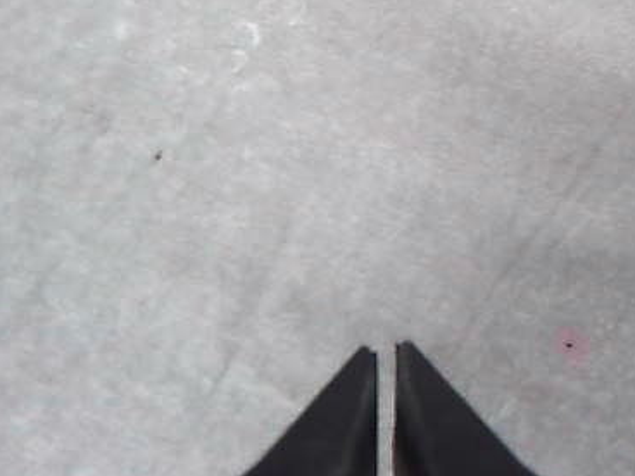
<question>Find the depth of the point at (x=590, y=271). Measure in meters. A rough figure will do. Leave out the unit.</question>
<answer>0.25</answer>
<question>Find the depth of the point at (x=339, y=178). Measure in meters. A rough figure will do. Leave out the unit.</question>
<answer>0.27</answer>
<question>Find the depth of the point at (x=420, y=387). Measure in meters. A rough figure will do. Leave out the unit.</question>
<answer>0.11</answer>
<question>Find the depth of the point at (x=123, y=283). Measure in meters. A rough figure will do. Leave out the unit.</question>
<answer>0.28</answer>
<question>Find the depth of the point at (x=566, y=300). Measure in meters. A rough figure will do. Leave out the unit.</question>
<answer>0.25</answer>
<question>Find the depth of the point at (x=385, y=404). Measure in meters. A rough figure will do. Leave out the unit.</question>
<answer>0.24</answer>
